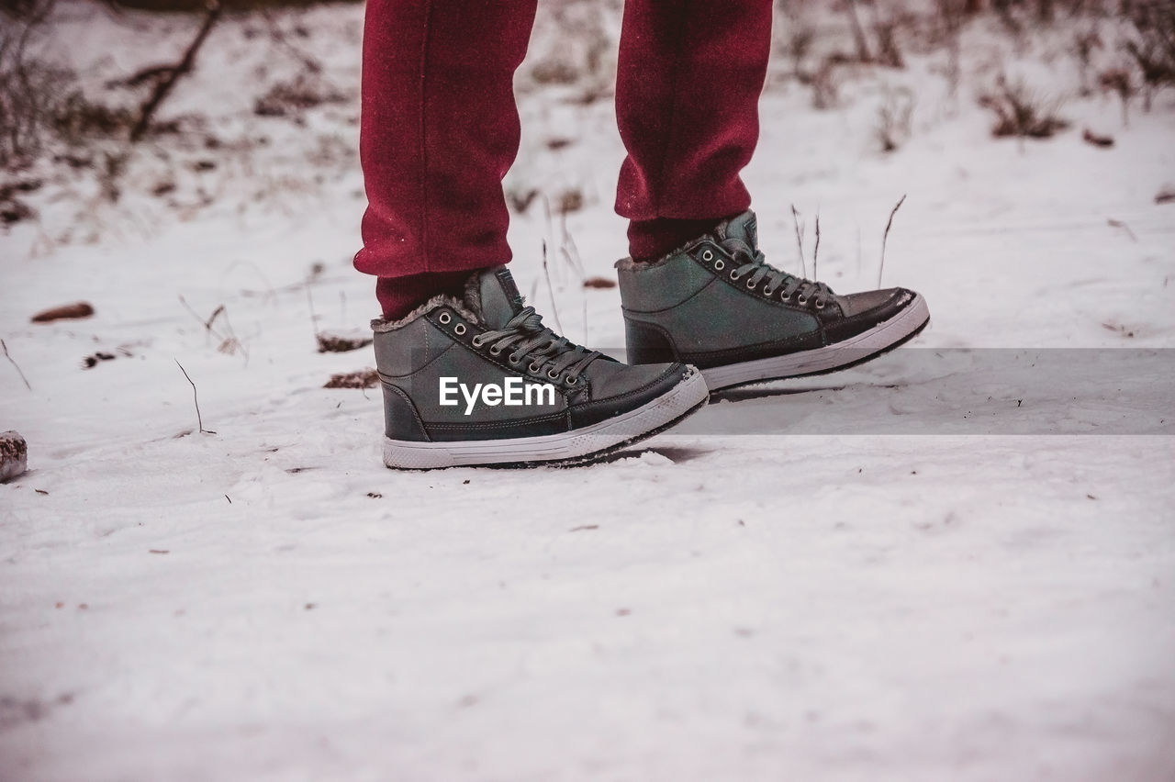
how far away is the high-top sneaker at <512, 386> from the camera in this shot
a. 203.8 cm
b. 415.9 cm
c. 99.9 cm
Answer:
c
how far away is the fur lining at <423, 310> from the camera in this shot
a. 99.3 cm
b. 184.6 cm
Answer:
a
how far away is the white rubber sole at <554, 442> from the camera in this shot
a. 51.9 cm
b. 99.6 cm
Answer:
b
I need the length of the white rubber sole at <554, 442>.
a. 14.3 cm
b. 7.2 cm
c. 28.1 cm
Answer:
c
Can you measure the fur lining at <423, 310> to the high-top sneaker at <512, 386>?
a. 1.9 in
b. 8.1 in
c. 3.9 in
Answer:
c
